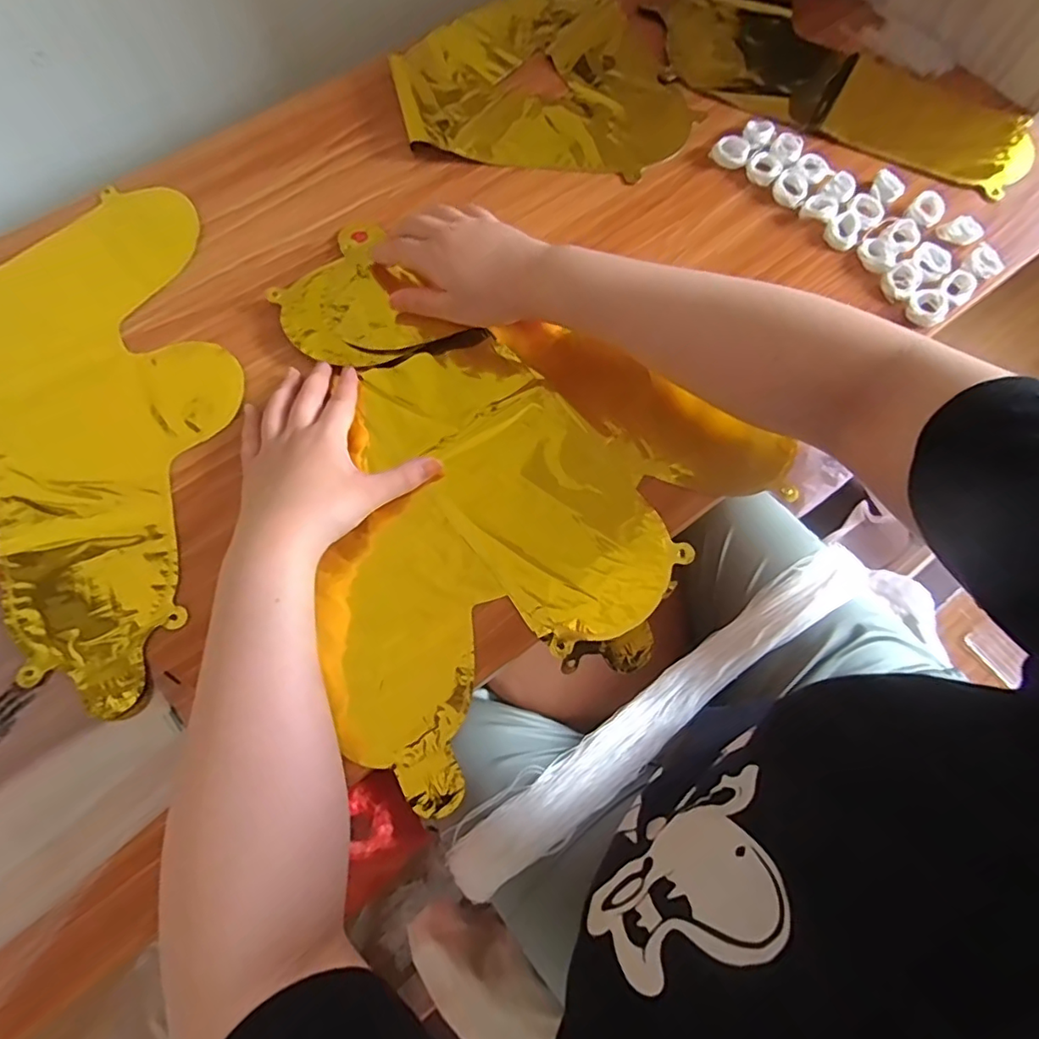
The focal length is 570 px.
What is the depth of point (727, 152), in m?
0.520
